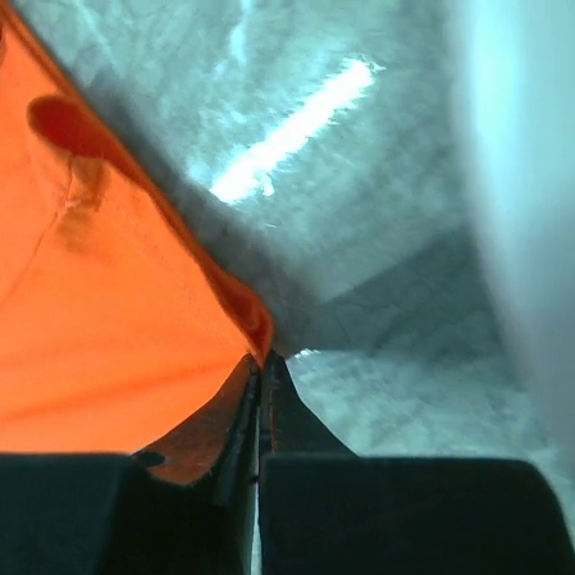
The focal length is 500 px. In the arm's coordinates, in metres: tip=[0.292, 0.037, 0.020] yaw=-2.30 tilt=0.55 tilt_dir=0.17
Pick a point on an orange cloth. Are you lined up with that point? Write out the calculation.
Orange cloth: pixel (48, 310)
Spot straight below the gripper: (280, 347)
Offset right in the picture: about -0.086 m
Offset up in the picture: about -0.002 m
Picture right, in the arm's axes = (cos(yaw), sin(yaw)) = (cos(-2.30), sin(-2.30)) = (-0.666, -0.746)
Picture up, in the arm's axes = (-sin(yaw), cos(yaw)) = (0.746, -0.666)
Move = offset right * picture right + offset up * picture up = -0.086 * (-0.666, -0.746) + (-0.002) * (0.746, -0.666) = (0.056, 0.065) m
Goal = tip + move = (0.292, 0.037) + (0.056, 0.065) = (0.348, 0.102) m
Length of the move = sqrt(0.056^2 + 0.065^2) = 0.086 m
Lined up (within 0.02 m)? 0.086 >= 0.02, so no
